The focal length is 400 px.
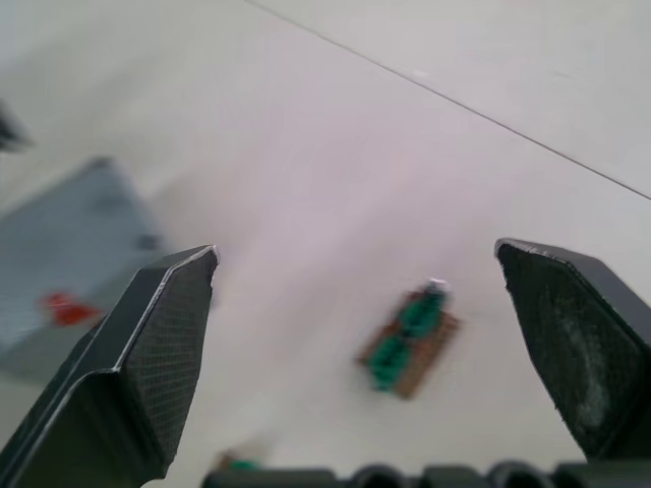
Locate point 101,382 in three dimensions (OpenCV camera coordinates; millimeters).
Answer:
(-32, 21, 57)

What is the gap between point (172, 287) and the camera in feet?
0.244

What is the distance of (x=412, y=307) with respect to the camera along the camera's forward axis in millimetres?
170

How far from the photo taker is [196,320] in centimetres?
8.7

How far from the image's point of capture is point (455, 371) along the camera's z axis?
0.151 metres

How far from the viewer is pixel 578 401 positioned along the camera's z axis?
7.0 centimetres

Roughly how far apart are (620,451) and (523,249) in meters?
0.043

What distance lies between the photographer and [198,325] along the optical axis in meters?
0.088

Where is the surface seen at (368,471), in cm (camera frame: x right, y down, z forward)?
(0.6, 3.1, 5.2)

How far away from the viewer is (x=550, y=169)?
0.201 m

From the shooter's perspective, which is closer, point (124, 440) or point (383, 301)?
point (124, 440)

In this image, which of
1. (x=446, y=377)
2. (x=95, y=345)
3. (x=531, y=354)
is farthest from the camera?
(x=446, y=377)

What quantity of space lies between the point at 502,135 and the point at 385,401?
15.6 cm

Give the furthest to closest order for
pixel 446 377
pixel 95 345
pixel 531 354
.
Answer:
1. pixel 446 377
2. pixel 531 354
3. pixel 95 345

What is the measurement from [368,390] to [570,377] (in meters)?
0.092

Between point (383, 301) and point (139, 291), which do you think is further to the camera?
point (383, 301)

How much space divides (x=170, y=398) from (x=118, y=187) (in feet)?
0.395

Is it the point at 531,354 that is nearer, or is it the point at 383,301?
the point at 531,354

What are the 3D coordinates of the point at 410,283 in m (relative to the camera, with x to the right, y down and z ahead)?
(0.038, 0.019, 0.177)

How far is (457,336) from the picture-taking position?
0.159 meters

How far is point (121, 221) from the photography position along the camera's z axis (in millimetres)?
153

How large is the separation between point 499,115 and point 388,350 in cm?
15.4

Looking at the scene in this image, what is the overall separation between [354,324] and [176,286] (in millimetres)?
106
